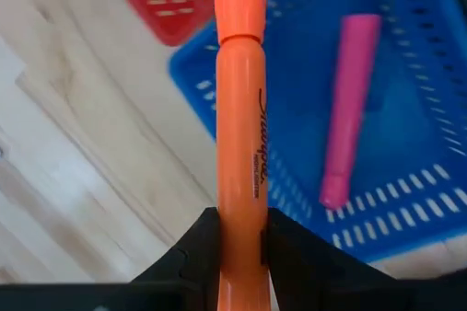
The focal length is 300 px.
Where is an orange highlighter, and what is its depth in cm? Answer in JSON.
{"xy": [242, 138], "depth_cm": 9.1}
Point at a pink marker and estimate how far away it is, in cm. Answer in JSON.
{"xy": [361, 26], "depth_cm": 15.5}
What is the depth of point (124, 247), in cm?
29.6
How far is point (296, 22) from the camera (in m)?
0.18
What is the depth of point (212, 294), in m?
0.07
